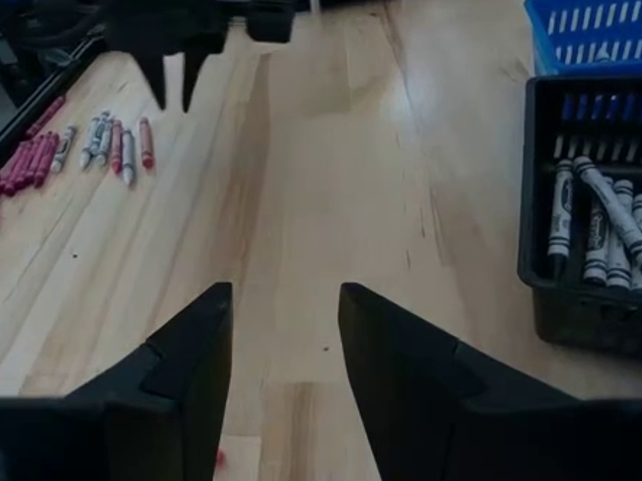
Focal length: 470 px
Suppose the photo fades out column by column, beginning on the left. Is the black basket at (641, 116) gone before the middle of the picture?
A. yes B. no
B
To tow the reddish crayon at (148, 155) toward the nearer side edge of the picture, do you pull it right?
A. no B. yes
A
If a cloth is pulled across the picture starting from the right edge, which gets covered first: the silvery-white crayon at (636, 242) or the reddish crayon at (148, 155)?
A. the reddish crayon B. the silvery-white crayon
B
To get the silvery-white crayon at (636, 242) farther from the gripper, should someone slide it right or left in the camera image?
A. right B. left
A
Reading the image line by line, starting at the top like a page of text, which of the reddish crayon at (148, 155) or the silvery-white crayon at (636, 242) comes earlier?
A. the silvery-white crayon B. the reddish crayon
B
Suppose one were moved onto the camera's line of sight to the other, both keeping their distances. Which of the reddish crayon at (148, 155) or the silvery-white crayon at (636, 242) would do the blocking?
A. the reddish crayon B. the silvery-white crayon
B
